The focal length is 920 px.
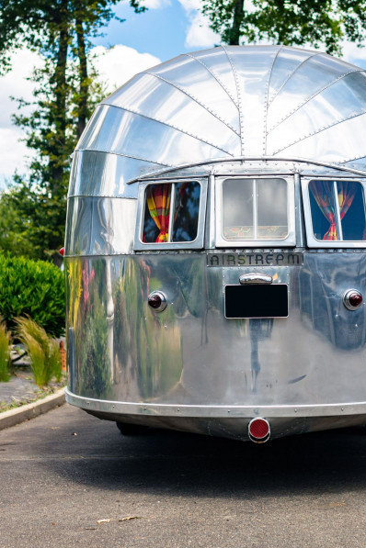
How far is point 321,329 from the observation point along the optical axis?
6553 millimetres

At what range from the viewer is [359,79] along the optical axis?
24.5 ft

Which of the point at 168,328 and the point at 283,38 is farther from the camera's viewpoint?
the point at 283,38

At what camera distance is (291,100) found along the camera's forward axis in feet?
22.9

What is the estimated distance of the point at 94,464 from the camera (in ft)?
27.2

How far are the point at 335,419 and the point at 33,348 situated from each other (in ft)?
24.8

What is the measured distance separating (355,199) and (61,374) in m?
9.14

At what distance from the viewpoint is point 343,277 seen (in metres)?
6.59

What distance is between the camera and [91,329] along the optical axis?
7.27m

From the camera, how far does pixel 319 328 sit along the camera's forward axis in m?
6.55

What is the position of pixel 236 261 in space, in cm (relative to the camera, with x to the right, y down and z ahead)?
(38, -9, 653)

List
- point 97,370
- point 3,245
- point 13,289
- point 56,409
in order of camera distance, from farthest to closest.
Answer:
point 3,245
point 13,289
point 56,409
point 97,370

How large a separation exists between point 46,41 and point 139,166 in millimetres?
25815

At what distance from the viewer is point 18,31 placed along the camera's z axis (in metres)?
31.5

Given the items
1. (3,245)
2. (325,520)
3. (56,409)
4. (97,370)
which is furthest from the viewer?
(3,245)

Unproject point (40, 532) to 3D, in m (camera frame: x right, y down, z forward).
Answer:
(-0.86, 1.56, 5.90)

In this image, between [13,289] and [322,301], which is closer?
[322,301]

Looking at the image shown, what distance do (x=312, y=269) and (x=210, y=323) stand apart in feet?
2.68

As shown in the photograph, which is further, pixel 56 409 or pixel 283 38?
pixel 283 38

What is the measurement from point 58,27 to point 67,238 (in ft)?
79.3

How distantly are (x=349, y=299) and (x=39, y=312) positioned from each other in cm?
1095

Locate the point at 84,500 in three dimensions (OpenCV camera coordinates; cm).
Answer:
(-69, 159, 681)

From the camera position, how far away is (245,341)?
653cm
